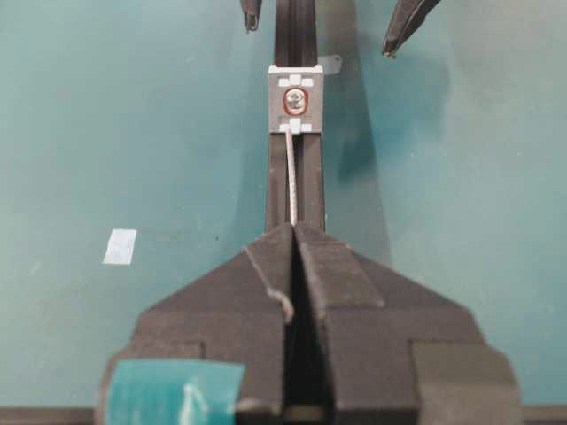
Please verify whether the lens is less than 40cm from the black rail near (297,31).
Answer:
Yes.
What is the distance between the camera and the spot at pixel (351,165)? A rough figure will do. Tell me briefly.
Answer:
Depth: 26cm.
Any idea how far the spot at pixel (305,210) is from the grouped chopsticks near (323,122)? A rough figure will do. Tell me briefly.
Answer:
No grouped chopsticks in view, so I can't say.
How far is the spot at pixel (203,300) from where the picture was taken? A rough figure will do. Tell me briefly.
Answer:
Approximately 9cm.
